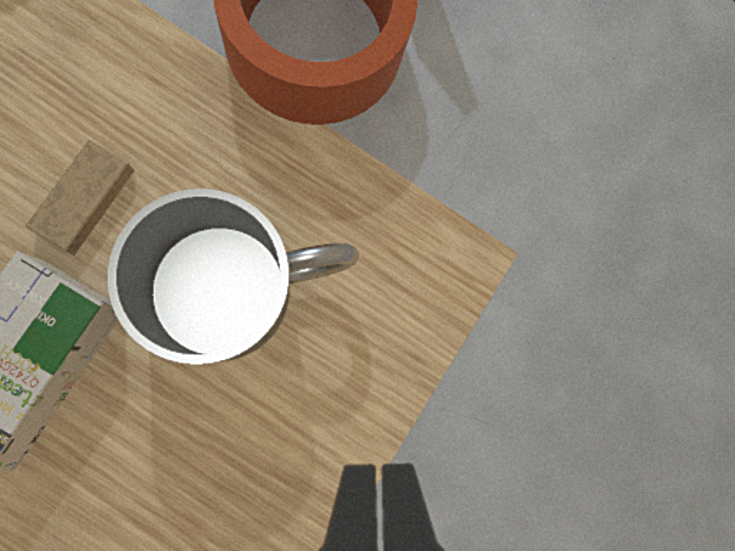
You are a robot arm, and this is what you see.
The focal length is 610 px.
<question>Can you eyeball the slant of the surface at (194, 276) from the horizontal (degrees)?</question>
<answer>0°</answer>
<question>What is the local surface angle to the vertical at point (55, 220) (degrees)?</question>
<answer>90°</answer>
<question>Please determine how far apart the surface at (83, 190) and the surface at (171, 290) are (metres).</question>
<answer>0.066 metres</answer>
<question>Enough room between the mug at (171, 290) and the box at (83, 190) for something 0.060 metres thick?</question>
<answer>no</answer>
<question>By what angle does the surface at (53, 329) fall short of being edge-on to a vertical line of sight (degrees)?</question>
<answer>90°</answer>
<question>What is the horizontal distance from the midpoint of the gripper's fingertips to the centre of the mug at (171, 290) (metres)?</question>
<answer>0.083 metres</answer>
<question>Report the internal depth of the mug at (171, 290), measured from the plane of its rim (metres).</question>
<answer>0.062 metres</answer>
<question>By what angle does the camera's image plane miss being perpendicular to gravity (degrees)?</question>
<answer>10°</answer>
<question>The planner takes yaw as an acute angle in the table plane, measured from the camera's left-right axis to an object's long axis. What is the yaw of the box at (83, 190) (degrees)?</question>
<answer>59°</answer>
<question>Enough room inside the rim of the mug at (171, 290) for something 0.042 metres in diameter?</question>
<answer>yes</answer>
